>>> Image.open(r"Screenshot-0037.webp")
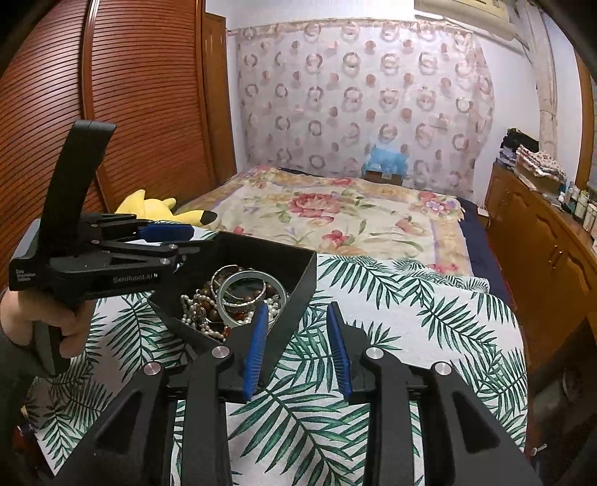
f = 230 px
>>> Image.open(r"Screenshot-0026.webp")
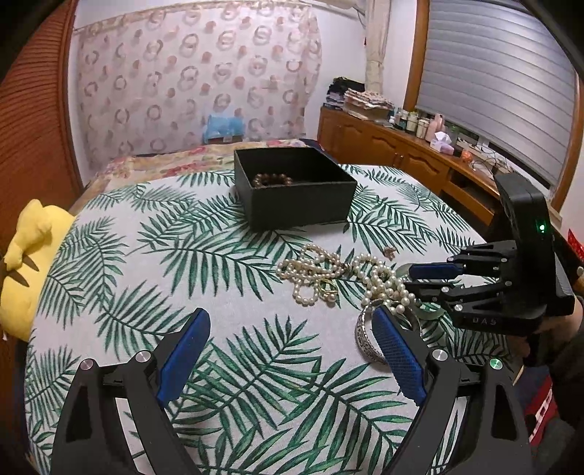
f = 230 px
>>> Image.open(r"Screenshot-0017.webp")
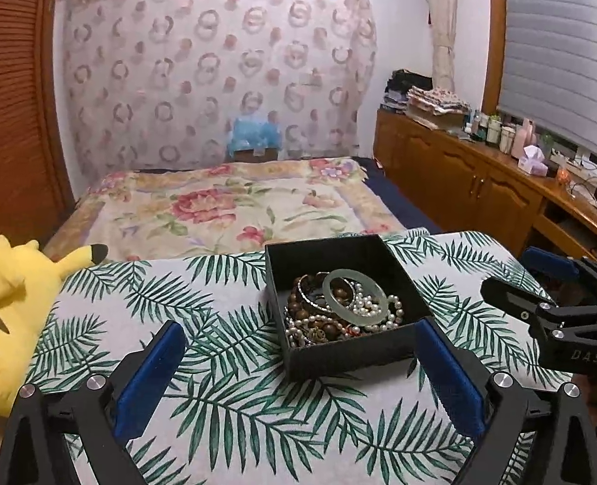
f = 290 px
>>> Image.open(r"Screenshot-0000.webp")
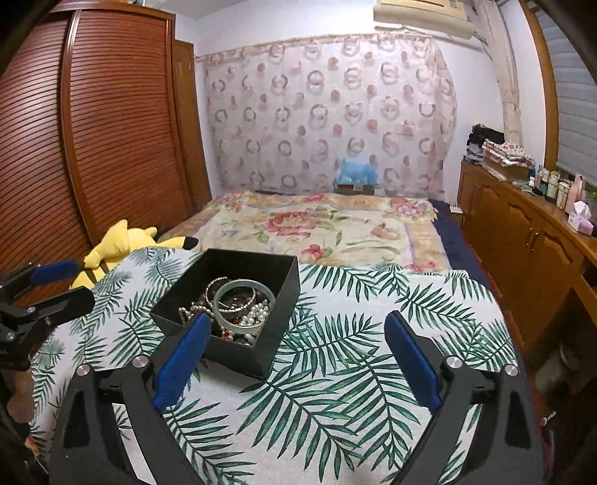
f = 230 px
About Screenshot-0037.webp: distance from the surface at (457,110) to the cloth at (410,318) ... 75.7 inches
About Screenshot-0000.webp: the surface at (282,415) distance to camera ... 6.4 inches
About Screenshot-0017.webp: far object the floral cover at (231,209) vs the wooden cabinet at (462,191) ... The wooden cabinet
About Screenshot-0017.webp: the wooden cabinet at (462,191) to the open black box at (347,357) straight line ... 58.6 inches
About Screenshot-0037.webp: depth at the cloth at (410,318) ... 8.7 inches
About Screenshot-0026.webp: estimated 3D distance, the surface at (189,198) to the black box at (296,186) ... 6.6 inches
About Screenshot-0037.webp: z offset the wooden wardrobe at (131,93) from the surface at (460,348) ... 17.6 inches
